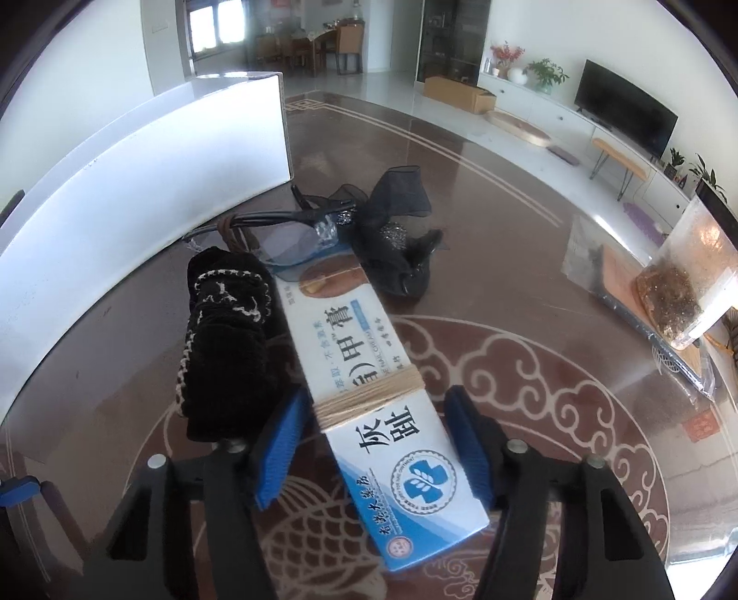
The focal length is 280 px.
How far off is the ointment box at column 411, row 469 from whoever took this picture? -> 90 mm
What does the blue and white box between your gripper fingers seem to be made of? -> It seems to be made of thin printed cardboard.
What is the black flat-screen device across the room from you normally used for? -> It looks like a television, which is normally used for watching programs and videos.
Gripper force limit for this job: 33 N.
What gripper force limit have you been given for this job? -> The gripper force limit for this job is 33 N.
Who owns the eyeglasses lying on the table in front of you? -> I can't tell from the photo who owns the eyeglasses.
